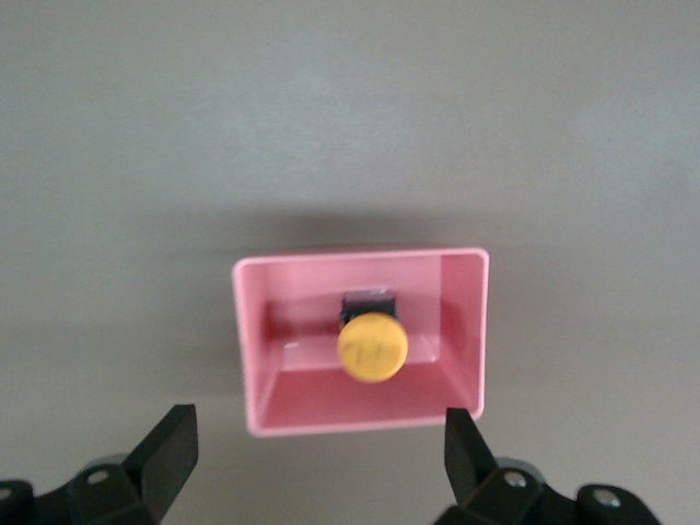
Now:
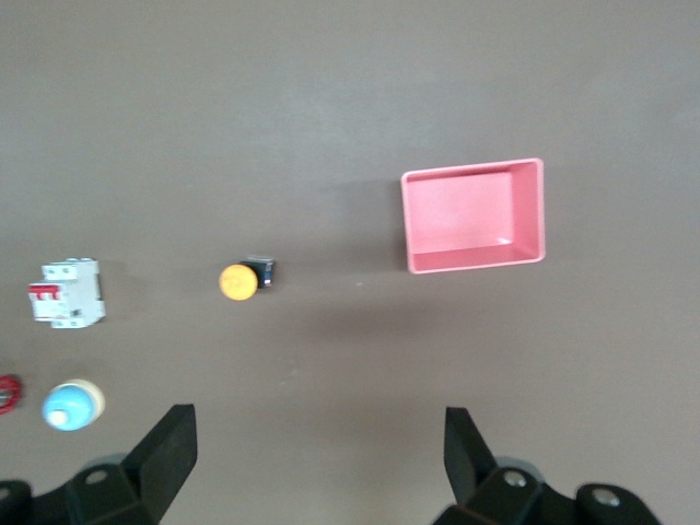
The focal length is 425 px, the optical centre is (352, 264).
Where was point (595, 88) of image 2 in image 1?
[580, 129]
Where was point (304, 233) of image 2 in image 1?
[95, 329]
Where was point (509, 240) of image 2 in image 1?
[433, 356]
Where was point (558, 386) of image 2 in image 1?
out of view
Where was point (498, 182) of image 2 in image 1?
[420, 265]
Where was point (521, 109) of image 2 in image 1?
[463, 153]
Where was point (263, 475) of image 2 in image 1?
out of view
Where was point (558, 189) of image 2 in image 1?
[513, 282]
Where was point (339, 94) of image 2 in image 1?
[157, 100]
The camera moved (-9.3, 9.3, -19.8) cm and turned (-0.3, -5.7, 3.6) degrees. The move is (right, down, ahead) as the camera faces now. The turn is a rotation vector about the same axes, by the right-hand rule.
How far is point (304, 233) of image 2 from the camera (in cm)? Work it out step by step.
In image 1: (95, 329)
Lens distortion: small
Corrected for the turn = (95, 329) rotated by (0.3, 5.7, -3.6) degrees = (154, 337)
Parallax in x = 154 - 304 = -150 px
Pixels from centre = 154 - 352 = -198 px
Depth = (focal length * move right - pixels from centre * move ahead) / parallax = (425 * (-9.3) - (-198) * (-19.8)) / (-150) = (-3952.5 - 3920.4) / (-150) = -7872.9 / (-150) = 52.5 cm
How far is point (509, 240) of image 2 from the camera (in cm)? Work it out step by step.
In image 1: (433, 356)
Lens distortion: small
Corrected for the turn = (433, 356) rotated by (0.3, 5.7, -3.6) degrees = (483, 349)
Parallax in y = 349 - 240 = 109 px
Pixels from centre = 349 - 264 = 85 px
Depth = (focal length * move down - pixels from centre * move ahead) / parallax = (425 * 9.3 - 85 * (-19.8)) / 109 = (3952.5 - (-1683)) / 109 = 5635.5 / 109 = 51.7 cm
